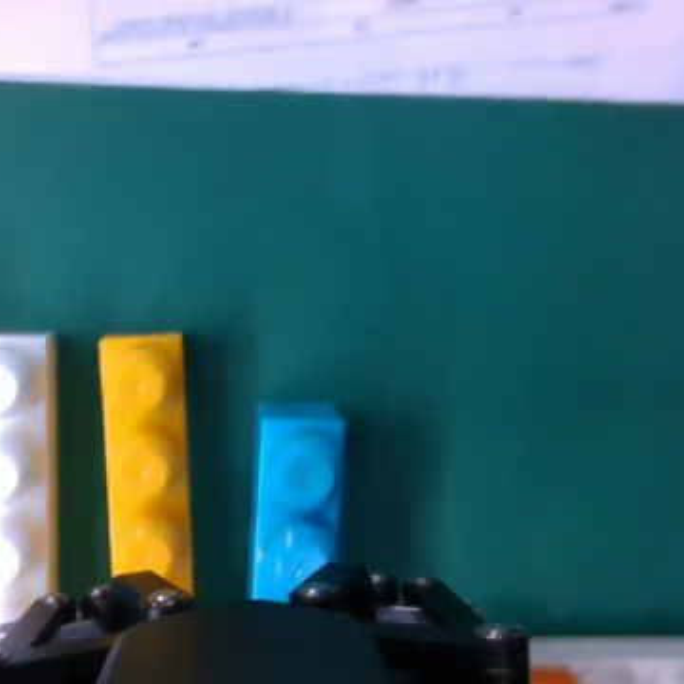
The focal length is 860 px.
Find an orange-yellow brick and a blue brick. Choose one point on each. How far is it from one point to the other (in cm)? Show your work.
Orange-yellow brick: at (139, 358), depth: about 31.7 cm
Blue brick: at (301, 430), depth: about 31.7 cm
Gap across the image: about 6.6 cm
Depth gap = 31.7 - 31.7 = 0.0 cm
Distance = sqrt(gap across the image^2 + depth gap^2) = sqrt(6.6^2 + 0.0^2) = 6.6 cm
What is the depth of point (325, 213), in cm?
34.8
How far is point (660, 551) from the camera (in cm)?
37.6
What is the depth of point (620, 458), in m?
0.370
